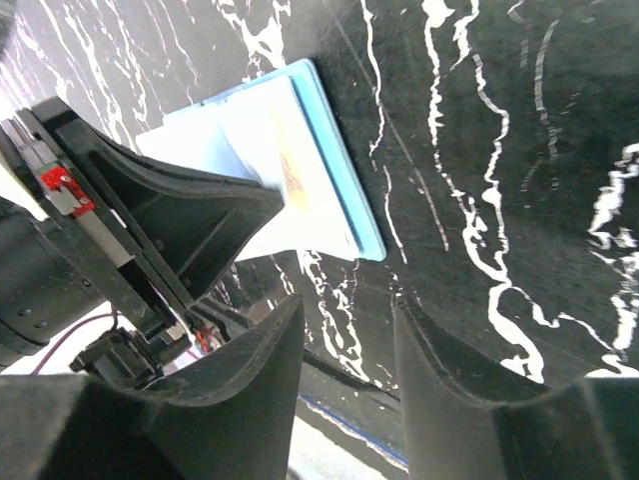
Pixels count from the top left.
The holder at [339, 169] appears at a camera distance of 20.9 cm.
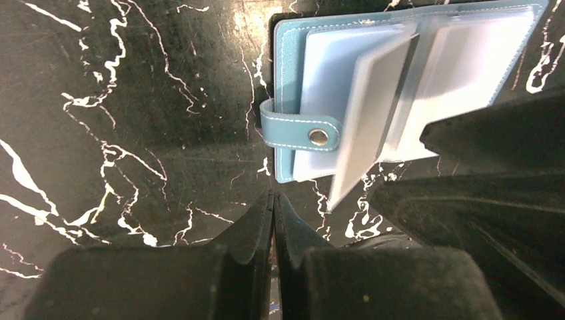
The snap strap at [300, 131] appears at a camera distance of 14.3 cm.
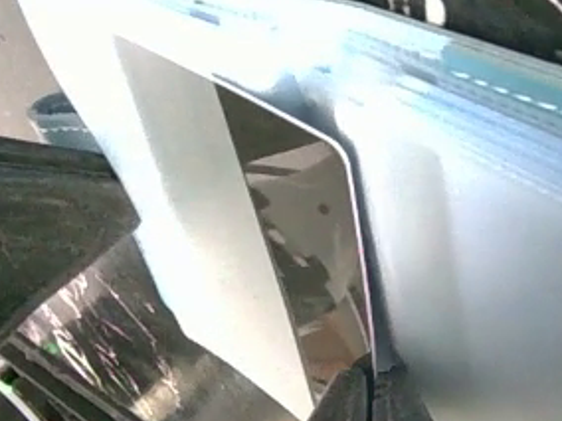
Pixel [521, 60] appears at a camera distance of 9.2 cm.
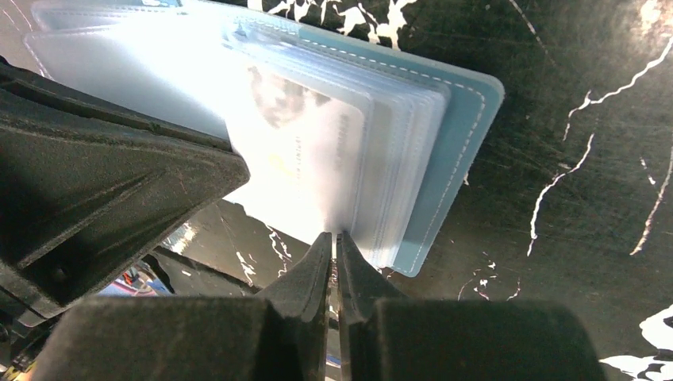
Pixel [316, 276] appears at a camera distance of 9.2 cm.
